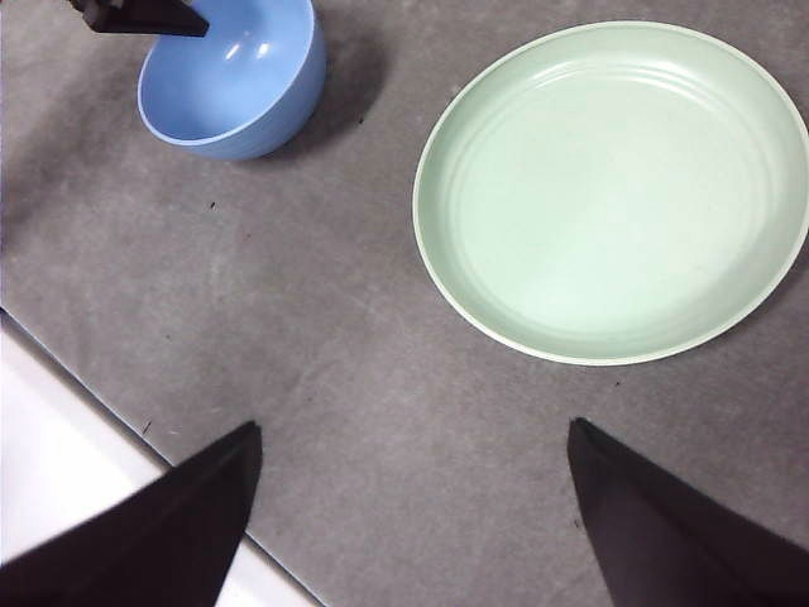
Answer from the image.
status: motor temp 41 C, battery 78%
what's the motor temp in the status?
41 C
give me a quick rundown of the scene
A shallow pale green round dish and a tilted blue bowl are on a mottled grey surface. A black object touches the bowl at the top left, and two dark gripper fingers show at the bottom. There's a white area past the grey surface's edge at the lower left.
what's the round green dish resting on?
a grey mottled surface
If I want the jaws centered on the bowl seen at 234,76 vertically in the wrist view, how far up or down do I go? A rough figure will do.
Up by 7 centimeters.
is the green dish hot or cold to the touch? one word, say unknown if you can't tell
Unknown
